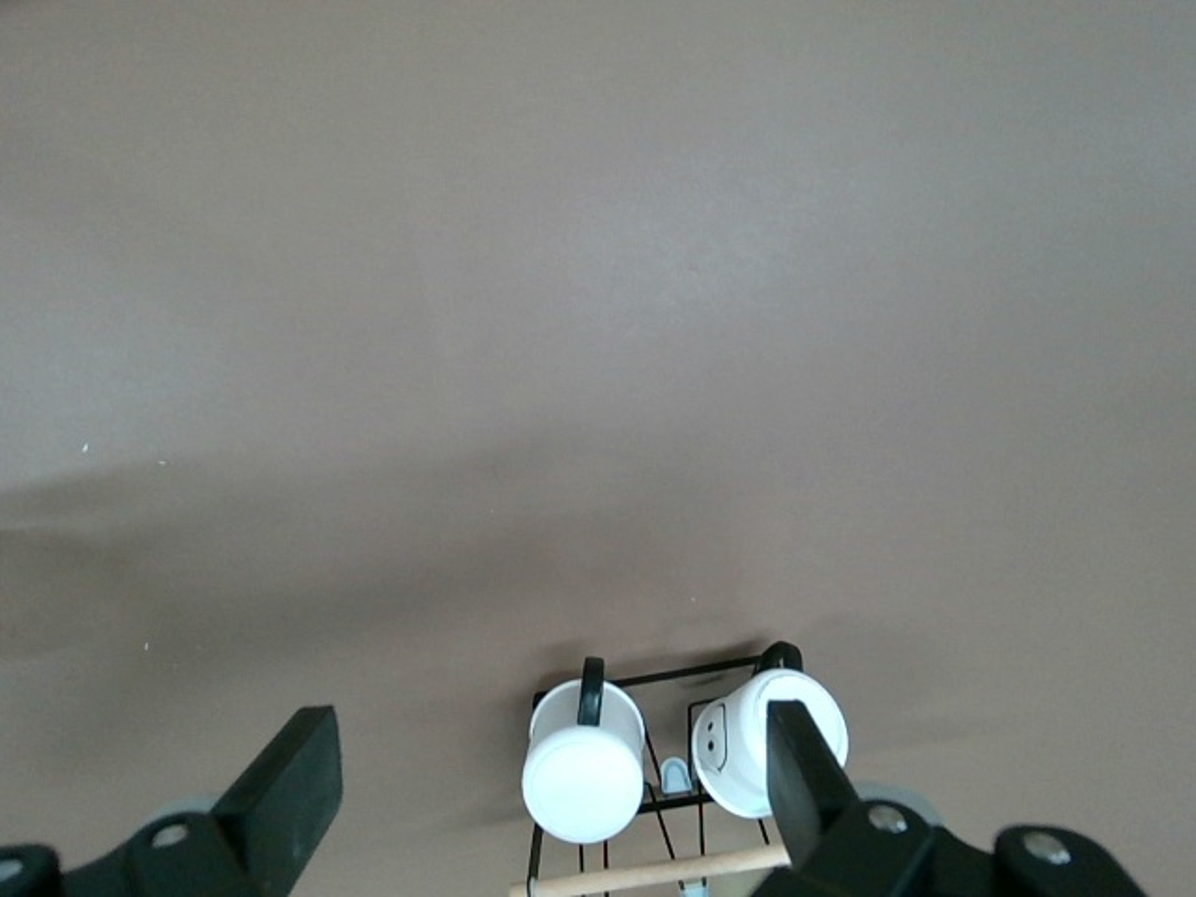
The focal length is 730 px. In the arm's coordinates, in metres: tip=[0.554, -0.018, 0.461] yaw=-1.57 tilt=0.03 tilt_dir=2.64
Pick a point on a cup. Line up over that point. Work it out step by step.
Cup: at (583, 767)
Where the gripper would land: (592, 444)
Error right in the image: about -0.005 m
Error up in the image: about -0.216 m
Image right, in the arm's axes = (cos(yaw), sin(yaw)) = (cos(-1.57), sin(-1.57)) = (0.001, -1.000)
Image up, in the arm's axes = (-sin(yaw), cos(yaw)) = (1.000, 0.001)
Move = error right * image right + error up * image up = -0.005 * (0.001, -1.000) + (-0.216) * (1.000, 0.001) = (-0.216, 0.005) m
New position = tip + move = (0.554, -0.018) + (-0.216, 0.005) = (0.338, -0.013) m
Distance to move = sqrt((-0.216)^2 + 0.005^2) = 0.216 m
Lined up before the move (within 0.02 m)? 0.216 >= 0.02, so no
